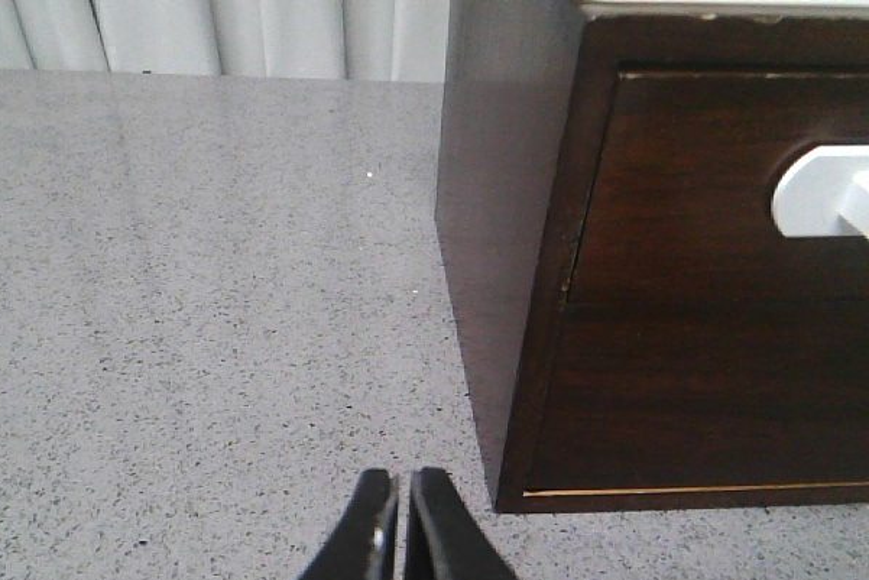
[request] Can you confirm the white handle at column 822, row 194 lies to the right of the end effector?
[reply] Yep
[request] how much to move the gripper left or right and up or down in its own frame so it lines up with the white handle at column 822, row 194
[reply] Right by 12.4 centimetres and up by 3.2 centimetres
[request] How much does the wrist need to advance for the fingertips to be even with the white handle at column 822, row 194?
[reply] About 11.2 centimetres
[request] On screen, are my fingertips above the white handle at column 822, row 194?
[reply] Nope
